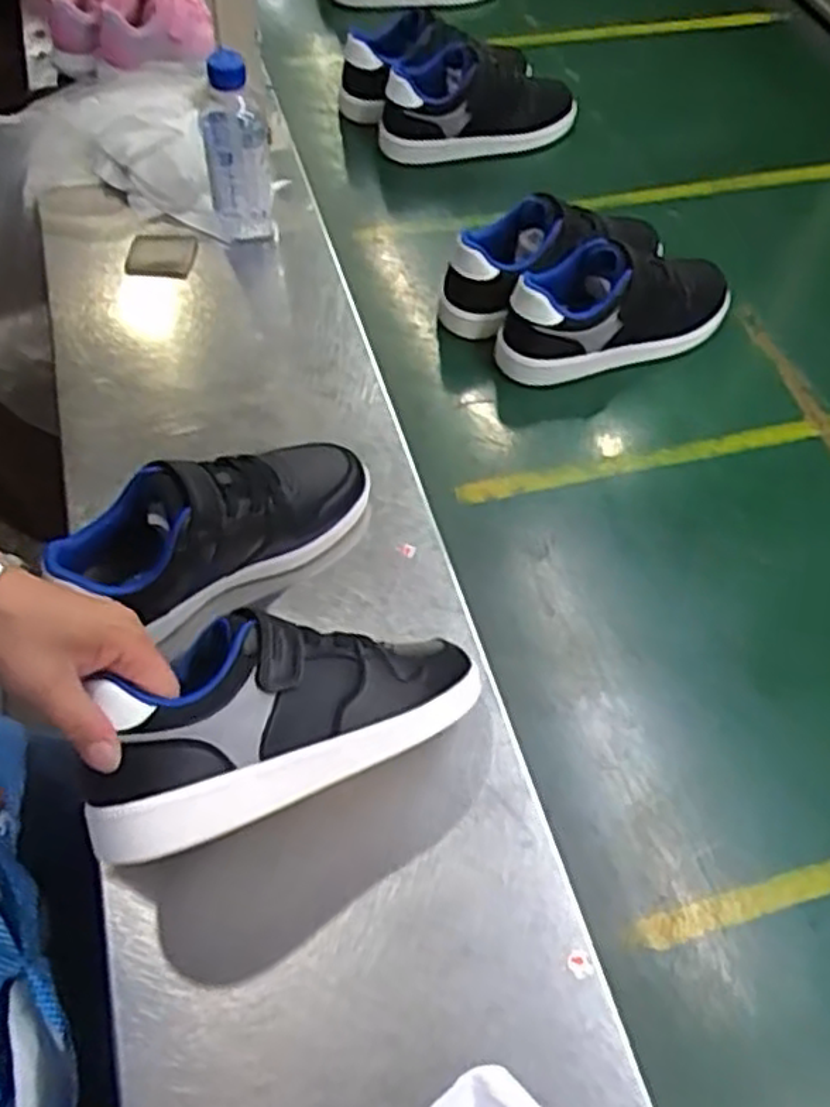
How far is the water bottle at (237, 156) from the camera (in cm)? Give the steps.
Opposite edges: (221, 47), (252, 241)
True size across the line of sight ≈ 17.5 cm
Apparent size = √((252 - 221)² + (241 - 47)²) = 196 px
Focal length ≈ 870 px
Distance = focal length · true size / apparent size = 870 · 17.5 / 196 = 77.7 cm
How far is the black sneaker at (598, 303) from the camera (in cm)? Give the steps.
Opposite edges: (494, 342), (728, 284)
True size across the line of sight ≈ 21.8 cm
Apparent size = √((728 - 494)² + (342 - 284)²) = 241 px
Distance = focal length · true size / apparent size = 870 · 21.8 / 241 = 78.7 cm
